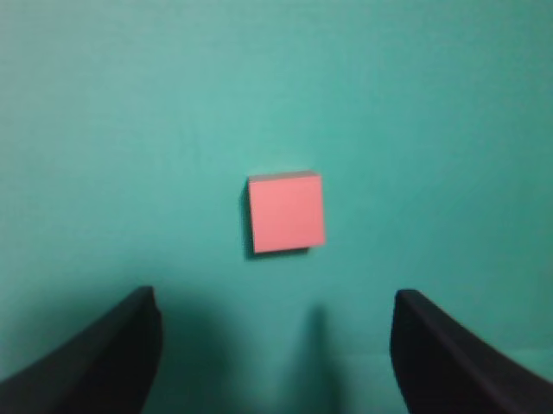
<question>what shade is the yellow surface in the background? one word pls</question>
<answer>teal</answer>
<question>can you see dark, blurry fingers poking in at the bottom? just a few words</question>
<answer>yes, two of them</answer>
<question>How far from the camera would you say the surface at column 284, row 310 is, in centimeters?</question>
<answer>approx. 21.6 cm</answer>
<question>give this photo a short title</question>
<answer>lone pinkish-red cube on teal</answer>
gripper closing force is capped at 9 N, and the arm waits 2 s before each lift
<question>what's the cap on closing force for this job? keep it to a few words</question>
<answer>9 N</answer>
